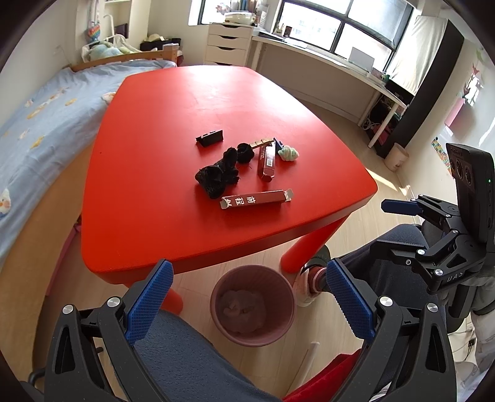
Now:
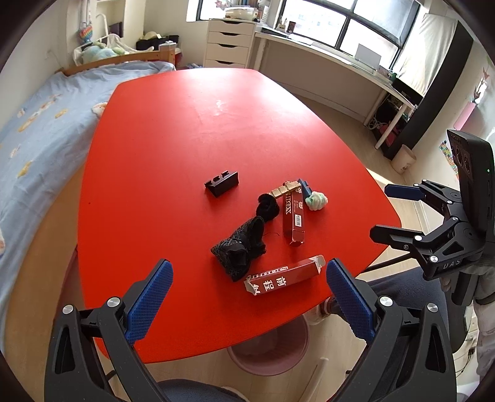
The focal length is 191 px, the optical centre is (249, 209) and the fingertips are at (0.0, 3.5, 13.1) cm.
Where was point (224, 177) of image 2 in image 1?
[211, 133]
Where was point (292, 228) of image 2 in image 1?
[264, 166]
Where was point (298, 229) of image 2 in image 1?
[269, 167]
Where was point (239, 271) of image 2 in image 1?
[215, 188]
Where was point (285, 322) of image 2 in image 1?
[256, 237]
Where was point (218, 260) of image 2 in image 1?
[199, 181]
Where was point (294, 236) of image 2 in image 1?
[265, 171]
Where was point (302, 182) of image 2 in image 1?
[277, 141]
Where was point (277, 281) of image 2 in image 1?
[247, 199]
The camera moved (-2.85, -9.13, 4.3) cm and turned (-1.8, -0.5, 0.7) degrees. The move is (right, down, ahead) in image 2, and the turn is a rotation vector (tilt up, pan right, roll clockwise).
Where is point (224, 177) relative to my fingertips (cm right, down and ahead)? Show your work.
Match in image 1: (211, 133)
Lens distortion: too large to triangulate
Depth: about 24.3 cm
Right of the camera = (x - centre x) * depth / focal length = (224 - 249) * 24.3 / 191 = -3.2 cm
Down from the camera = (y - centre y) * depth / focal length = (177 - 209) * 24.3 / 191 = -4.1 cm
From the fingertips = (right, down, depth) - fingertips = (-3.2, -4.1, 24.3) - (0.0, 3.5, 13.1) = (-3.2, -7.6, 11.2) cm
Would the fingertips close on that exact spot? no
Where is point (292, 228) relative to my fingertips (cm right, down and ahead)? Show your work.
Match in image 1: (264, 166)
Lens distortion: small
With the camera's turn undone = (264, 166) rotated by (1.8, 0.5, -0.7) degrees = (265, 159)
Parallax in y = 159 - 228 = -69 px
Pixels from centre = 159 - 209 = -50 px
Depth = (focal length * move down - pixels from centre * move ahead) / parallax = (191 * (-9.13) - (-50) * 4.3) / (-69) = (-1743.83 - (-215)) / (-69) = -1528.83 / (-69) = 22.2 cm
Right of the camera = (x - centre x) * depth / focal length = (292 - 249) * 22.2 / 191 = 5.0 cm
Down from the camera = (y - centre y) * depth / focal length = (228 - 209) * 22.2 / 191 = 2.2 cm
From the fingertips = (right, down, depth) - fingertips = (5.0, 2.2, 22.2) - (0.0, 3.5, 13.1) = (5.0, -1.3, 9.1) cm
Would the fingertips close on that exact spot? no
